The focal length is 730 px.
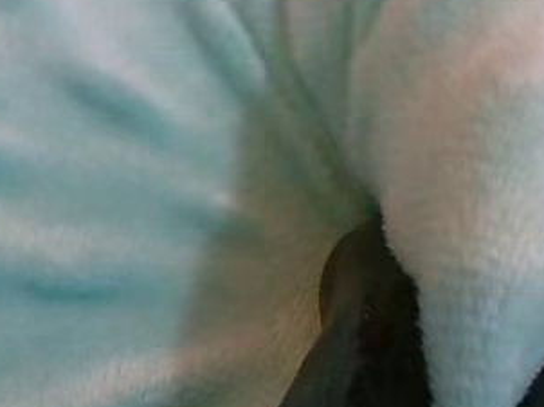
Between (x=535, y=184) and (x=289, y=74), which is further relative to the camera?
(x=289, y=74)

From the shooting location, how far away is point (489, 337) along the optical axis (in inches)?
2.30

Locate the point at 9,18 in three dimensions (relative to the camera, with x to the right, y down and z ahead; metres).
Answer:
(-0.036, -0.026, 0.107)

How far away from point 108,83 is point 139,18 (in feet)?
0.04

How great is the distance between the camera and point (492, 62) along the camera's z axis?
0.07m

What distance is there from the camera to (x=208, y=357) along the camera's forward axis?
3.78 inches

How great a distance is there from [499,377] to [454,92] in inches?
1.05

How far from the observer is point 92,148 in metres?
0.11

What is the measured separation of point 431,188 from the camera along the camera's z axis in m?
0.07

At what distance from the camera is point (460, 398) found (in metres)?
0.06

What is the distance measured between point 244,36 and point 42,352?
5.2 centimetres

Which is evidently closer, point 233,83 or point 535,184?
point 535,184

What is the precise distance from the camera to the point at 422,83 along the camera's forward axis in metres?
0.07

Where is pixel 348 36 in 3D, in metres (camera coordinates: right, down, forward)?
(0.010, -0.022, 0.097)

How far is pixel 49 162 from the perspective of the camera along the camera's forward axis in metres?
0.10

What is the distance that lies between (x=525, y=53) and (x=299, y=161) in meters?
0.05

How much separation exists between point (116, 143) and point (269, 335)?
0.115 ft

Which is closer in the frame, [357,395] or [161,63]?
[357,395]

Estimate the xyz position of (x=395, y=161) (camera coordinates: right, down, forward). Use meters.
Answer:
(0.012, -0.004, 0.071)

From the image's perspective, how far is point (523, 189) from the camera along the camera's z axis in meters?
0.06
